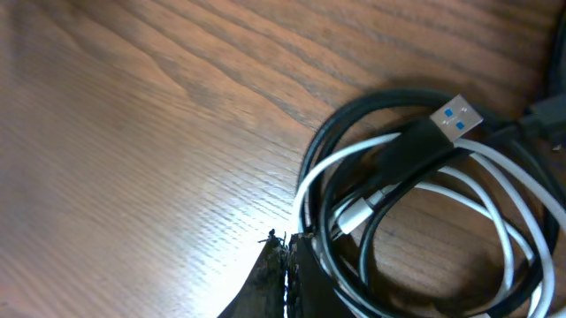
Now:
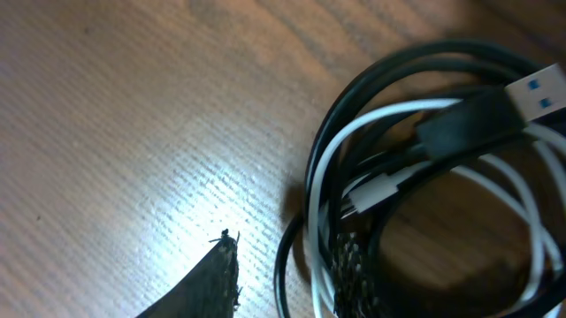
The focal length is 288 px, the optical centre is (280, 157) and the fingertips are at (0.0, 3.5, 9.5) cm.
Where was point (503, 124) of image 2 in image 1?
[436, 146]
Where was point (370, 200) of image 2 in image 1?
[354, 222]
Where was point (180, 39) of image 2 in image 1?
[187, 120]
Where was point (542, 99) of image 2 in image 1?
[457, 122]
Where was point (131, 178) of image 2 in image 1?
[167, 235]
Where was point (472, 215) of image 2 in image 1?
[444, 220]
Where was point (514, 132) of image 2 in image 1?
[450, 149]
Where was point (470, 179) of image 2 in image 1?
[433, 192]
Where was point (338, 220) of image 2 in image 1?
[331, 242]
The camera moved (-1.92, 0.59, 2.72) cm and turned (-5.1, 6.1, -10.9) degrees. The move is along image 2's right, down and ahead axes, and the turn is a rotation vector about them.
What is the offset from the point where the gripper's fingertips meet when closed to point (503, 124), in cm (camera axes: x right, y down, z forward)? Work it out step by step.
Match in image 1: (436, 146)
Lens distortion: small
Without the rotation = (436, 146) rotated by (5.1, -6.1, 10.9) degrees = (401, 147)
Shift in x = 401 - 503 = -102 px
Pixels from centre = 401 - 280 = 121 px
Depth = (focal length * move right - pixels from centre * move ahead) / shift = (288 * (-1.92) - 121 * 2.72) / (-102) = (-552.96 - 329.12) / (-102) = -882.08 / (-102) = 8.6 cm
Right of the camera = (x - centre x) * depth / focal length = (503 - 280) * 8.6 / 288 = 6.7 cm
Down from the camera = (y - centre y) * depth / focal length = (124 - 157) * 8.6 / 288 = -1.0 cm
Offset = (right, down, depth) - fingertips = (6.7, -1.0, 8.6) - (0.0, 3.5, 9.5) = (6.7, -4.5, -0.9) cm
Between the fingers? no
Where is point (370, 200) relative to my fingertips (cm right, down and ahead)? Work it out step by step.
Match in image 1: (354, 222)
Lens distortion: small
Without the rotation = (354, 222) rotated by (5.1, -6.1, 10.9) degrees = (311, 204)
Shift in x = 311 - 370 = -59 px
Pixels from centre = 311 - 280 = 31 px
Depth = (focal length * move right - pixels from centre * move ahead) / shift = (288 * (-1.92) - 31 * 2.72) / (-59) = (-552.96 - 84.32) / (-59) = -637.28 / (-59) = 10.8 cm
Right of the camera = (x - centre x) * depth / focal length = (370 - 280) * 10.8 / 288 = 3.4 cm
Down from the camera = (y - centre y) * depth / focal length = (200 - 157) * 10.8 / 288 = 1.6 cm
Offset = (right, down, depth) - fingertips = (3.4, 1.6, 10.8) - (0.0, 3.5, 9.5) = (3.4, -1.9, 1.3) cm
Between the fingers? no
